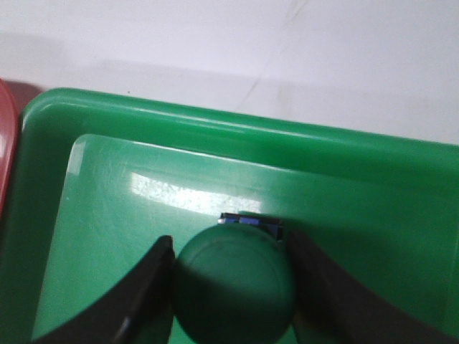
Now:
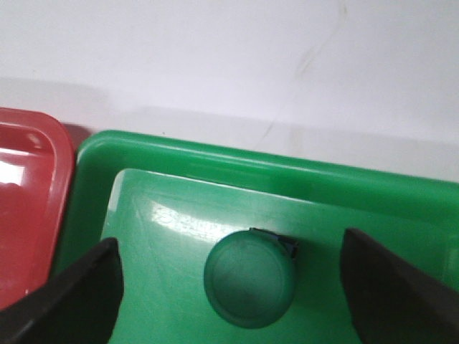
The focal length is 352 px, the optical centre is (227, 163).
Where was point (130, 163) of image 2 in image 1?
[88, 127]
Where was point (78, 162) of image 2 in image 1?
[23, 127]
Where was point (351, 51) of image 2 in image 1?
out of view
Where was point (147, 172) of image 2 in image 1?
[109, 138]
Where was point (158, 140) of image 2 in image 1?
[120, 98]
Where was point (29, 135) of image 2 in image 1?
out of view
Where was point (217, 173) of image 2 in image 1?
[192, 139]
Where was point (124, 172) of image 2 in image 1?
[82, 138]
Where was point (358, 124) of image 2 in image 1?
[358, 80]
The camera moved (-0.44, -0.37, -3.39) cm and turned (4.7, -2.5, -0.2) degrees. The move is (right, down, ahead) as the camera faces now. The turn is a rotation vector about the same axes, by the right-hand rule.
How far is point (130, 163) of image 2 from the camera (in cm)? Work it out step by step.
Match in image 1: (88, 127)
Lens distortion: small
Without the rotation = (88, 127) rotated by (-4.7, 2.5, 0.2) degrees = (106, 156)
Disparity in x = 106 − 130 = -24 px
Pixels from centre = 106 − 227 = -121 px
Depth = (focal length × move right − pixels from centre × move ahead) / disparity = (352 × (-0.44) − (-121) × (-3.39)) / (-24) = (-154.88 − 410.19) / (-24) = -565.07 / (-24) = 23.5 cm
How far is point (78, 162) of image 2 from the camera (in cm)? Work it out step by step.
Match in image 1: (23, 127)
Lens distortion: small
Without the rotation = (23, 127) rotated by (-4.7, 2.5, 0.2) degrees = (44, 156)
Disparity in x = 44 − 78 = -34 px
Pixels from centre = 44 − 227 = -183 px
Depth = (focal length × move right − pixels from centre × move ahead) / disparity = (352 × (-0.44) − (-183) × (-3.39)) / (-34) = (-154.88 − 620.37) / (-34) = -775.25 / (-34) = 22.8 cm
